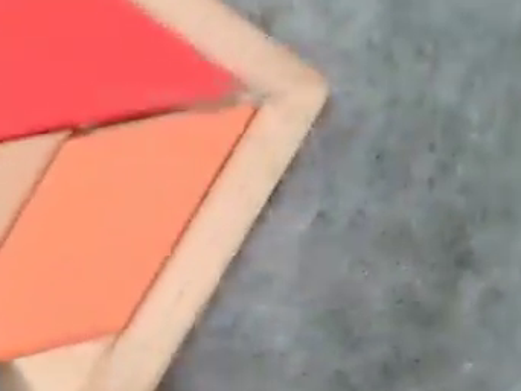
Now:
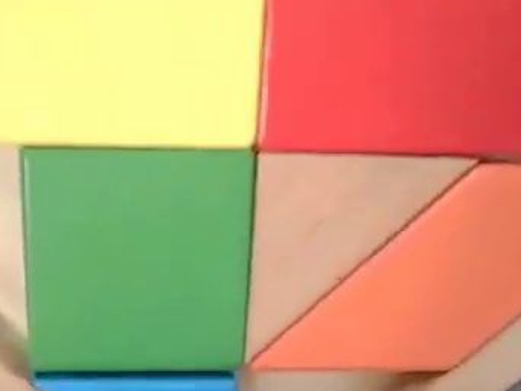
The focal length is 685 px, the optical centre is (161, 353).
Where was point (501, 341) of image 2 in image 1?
[164, 291]
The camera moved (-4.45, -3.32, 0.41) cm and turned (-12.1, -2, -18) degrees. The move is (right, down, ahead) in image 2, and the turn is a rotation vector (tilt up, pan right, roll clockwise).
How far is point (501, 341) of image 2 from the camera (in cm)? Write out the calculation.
Same point in image 1: (164, 291)
Lens distortion: small
With the camera's turn undone = (164, 291) rotated by (12.1, 2, 18) degrees = (231, 150)
Parallax in x = 231 - 501 = -270 px
Pixels from centre = 231 - 161 = 70 px
Depth = (focal length * move right - pixels from centre * move ahead) / parallax = (685 * (-4.45) - 70 * 0.41) / (-270) = (-3048.25 - 28.7) / (-270) = -3076.95 / (-270) = 11.4 cm
